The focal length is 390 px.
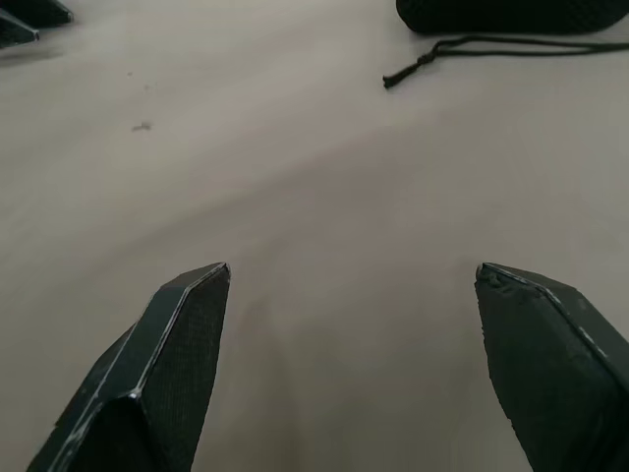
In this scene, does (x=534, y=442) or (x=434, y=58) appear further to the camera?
(x=434, y=58)

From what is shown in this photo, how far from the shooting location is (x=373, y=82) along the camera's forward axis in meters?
0.178

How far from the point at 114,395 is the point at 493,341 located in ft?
0.249

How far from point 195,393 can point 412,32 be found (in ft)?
0.640

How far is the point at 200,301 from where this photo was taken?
8.0 cm

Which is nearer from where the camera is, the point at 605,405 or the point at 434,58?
the point at 605,405

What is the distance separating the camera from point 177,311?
0.226 ft

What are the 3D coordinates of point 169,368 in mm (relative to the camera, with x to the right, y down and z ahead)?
(-23, 22, 63)

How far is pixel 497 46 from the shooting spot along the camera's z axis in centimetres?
18.7

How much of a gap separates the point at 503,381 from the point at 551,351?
0.018 m

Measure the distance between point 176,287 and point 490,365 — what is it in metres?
0.071

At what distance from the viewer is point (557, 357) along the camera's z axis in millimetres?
64

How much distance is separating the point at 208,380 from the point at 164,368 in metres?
0.023

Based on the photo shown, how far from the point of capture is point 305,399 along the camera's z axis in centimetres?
9.1

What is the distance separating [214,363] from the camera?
0.088 metres

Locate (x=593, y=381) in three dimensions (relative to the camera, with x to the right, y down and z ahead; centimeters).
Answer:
(4.3, 2.2, 5.8)

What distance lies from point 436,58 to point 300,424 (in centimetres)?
17.3

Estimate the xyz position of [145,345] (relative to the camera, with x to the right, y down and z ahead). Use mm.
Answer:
(-26, 18, 62)

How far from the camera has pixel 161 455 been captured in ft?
0.203

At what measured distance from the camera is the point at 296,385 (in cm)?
9.3
